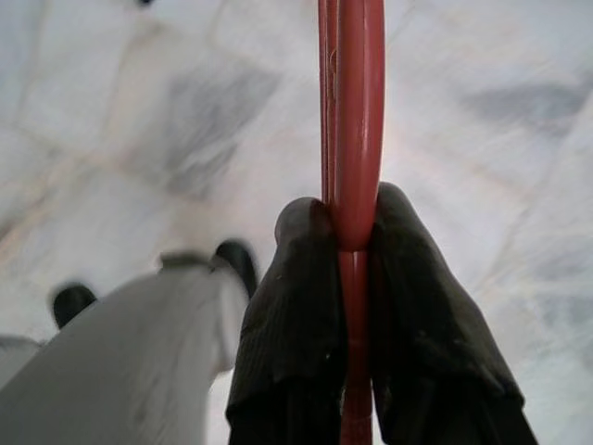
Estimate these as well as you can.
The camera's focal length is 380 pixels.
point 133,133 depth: 0.619 m
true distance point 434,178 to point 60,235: 0.638 m
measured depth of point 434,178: 0.630 m
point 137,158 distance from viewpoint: 0.621 m
